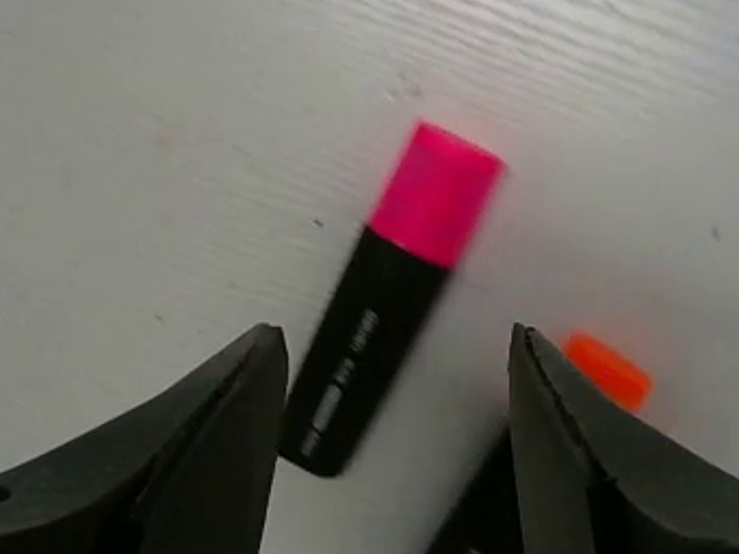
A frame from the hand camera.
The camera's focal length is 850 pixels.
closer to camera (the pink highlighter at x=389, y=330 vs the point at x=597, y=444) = The point at x=597, y=444.
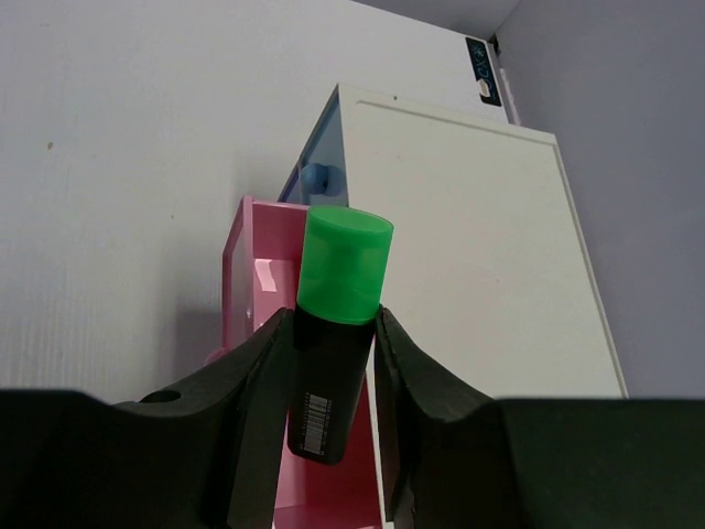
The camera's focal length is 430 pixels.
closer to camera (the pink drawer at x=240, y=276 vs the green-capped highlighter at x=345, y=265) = The green-capped highlighter.
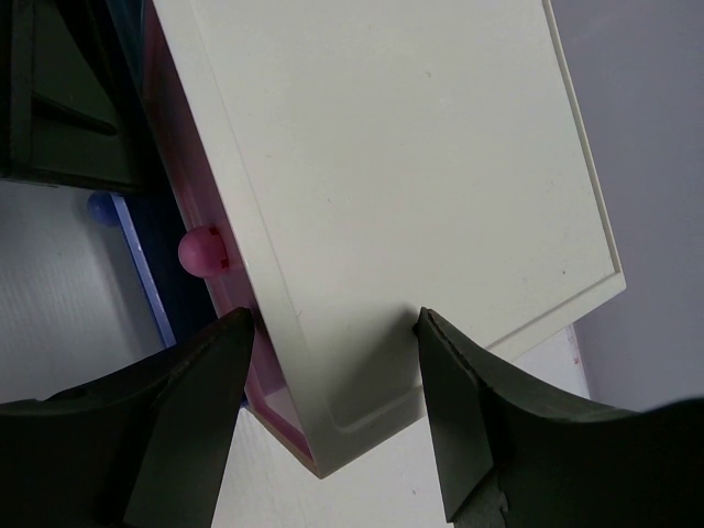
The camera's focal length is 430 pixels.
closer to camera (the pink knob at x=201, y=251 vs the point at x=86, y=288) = The pink knob at x=201, y=251.
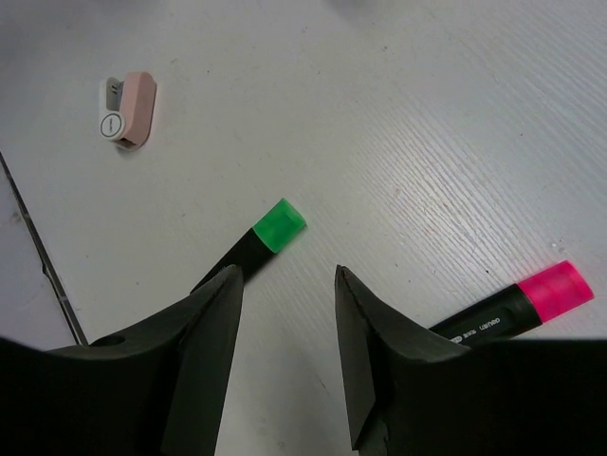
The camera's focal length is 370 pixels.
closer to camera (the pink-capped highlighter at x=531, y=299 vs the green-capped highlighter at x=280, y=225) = The pink-capped highlighter.
